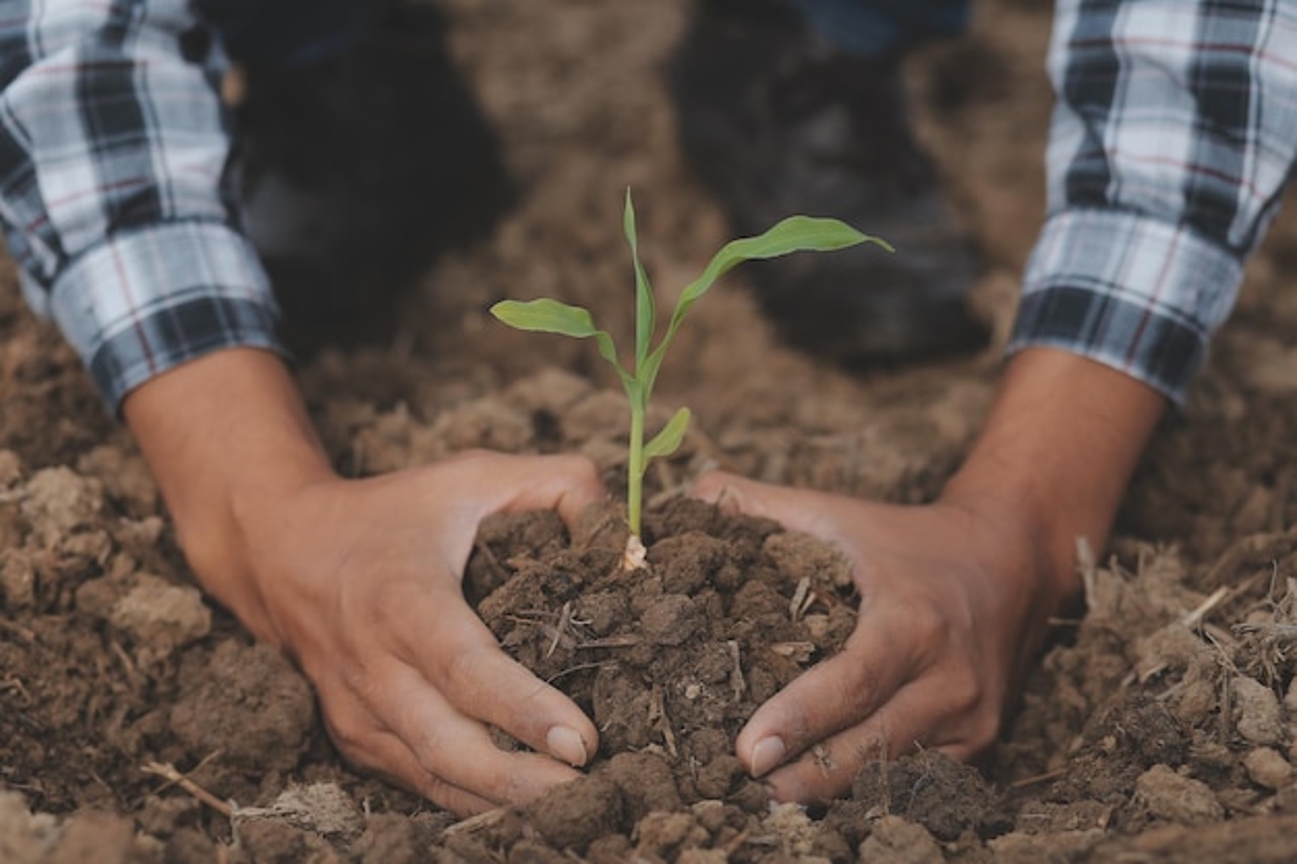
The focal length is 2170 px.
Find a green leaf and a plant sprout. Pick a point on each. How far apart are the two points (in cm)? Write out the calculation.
Green leaf: pixel (759, 249), depth ≈ 89.2 cm
Plant sprout: pixel (645, 330), depth ≈ 92.3 cm
Gap across the image ≈ 5.7 cm
Depth gap = 92.3 − 89.2 = 3.1 cm
Distance = √(gap across the image² + depth gap²) = √(5.7² + 3.1²) = 6.5 cm
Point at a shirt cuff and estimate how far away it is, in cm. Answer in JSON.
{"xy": [162, 303], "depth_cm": 105.8}
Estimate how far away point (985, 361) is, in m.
1.374
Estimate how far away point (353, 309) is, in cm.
140.2
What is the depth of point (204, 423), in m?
1.041
